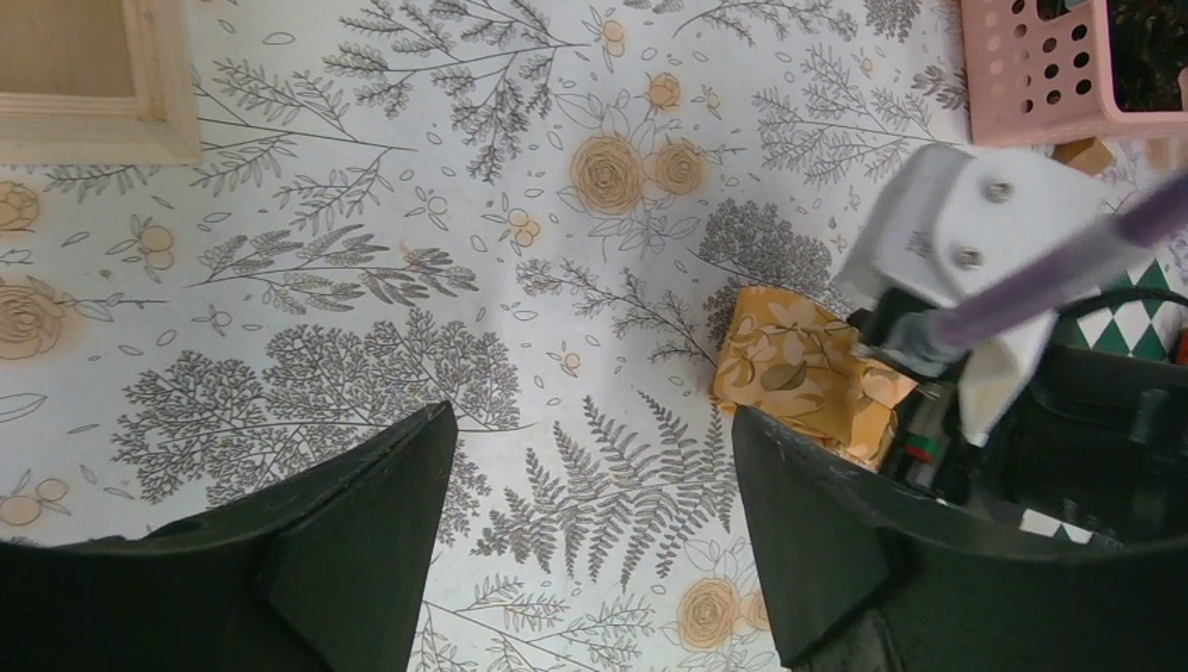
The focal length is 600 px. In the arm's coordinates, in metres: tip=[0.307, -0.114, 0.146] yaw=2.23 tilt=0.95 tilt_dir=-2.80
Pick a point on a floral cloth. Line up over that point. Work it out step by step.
Floral cloth: at (789, 370)
Spot straight below the gripper: (471, 386)
Offset right in the picture ≈ 0.134 m
Offset up in the picture ≈ 0.008 m
Picture right, in the arm's axes = (cos(yaw), sin(yaw)) = (cos(2.23), sin(2.23)) = (-0.612, 0.790)
Picture up, in the arm's axes = (-sin(yaw), cos(yaw)) = (-0.790, -0.612)
Move = offset right × picture right + offset up × picture up = 0.134 × (-0.612, 0.790) + 0.008 × (-0.790, -0.612) = (-0.088, 0.101) m
Target = tip + move = (0.307, -0.114) + (-0.088, 0.101) = (0.219, -0.013) m
Length of the move = √((-0.088)² + 0.101²) = 0.134 m
Lined up before moving (within 0.02 m)? 0.134 ≥ 0.02, so no
